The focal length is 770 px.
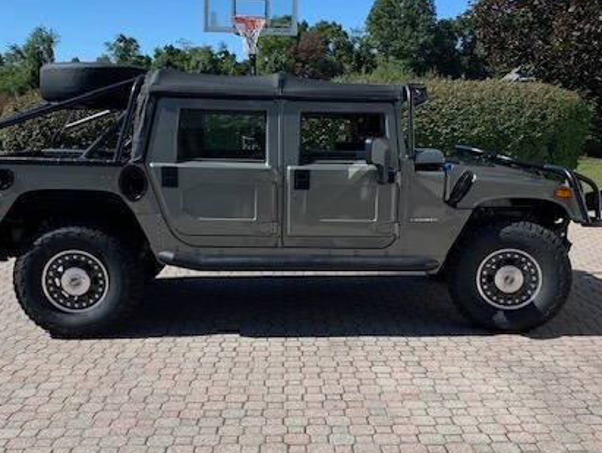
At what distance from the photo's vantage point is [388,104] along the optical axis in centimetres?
613

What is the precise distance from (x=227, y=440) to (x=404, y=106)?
3372 millimetres

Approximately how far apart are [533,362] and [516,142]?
923cm

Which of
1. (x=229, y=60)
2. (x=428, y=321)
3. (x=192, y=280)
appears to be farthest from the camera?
(x=229, y=60)

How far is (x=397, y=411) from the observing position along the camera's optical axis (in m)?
4.60

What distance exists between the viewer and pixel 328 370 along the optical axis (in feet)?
17.5

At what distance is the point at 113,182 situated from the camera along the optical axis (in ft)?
19.3

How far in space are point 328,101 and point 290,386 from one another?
2.33 metres

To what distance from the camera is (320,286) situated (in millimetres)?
7935

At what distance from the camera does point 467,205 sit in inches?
241

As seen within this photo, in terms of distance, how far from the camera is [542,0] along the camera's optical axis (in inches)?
698

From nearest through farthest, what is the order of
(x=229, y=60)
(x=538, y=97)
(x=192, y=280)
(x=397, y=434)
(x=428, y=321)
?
(x=397, y=434) < (x=428, y=321) < (x=192, y=280) < (x=538, y=97) < (x=229, y=60)

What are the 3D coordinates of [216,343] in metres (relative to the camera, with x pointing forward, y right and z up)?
(5.95, -0.67, -0.92)

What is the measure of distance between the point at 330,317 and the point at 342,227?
104cm

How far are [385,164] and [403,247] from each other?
0.70m

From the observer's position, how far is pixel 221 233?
19.9 feet

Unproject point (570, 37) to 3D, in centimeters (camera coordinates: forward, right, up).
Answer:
(1639, 566, 396)

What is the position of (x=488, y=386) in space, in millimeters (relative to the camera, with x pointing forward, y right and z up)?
(5039, 1246, -1061)

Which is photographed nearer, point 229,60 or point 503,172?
point 503,172

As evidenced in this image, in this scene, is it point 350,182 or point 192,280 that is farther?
point 192,280

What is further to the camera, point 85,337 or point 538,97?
point 538,97

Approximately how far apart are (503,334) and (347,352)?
1.38 m

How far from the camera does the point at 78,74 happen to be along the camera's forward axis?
6344mm
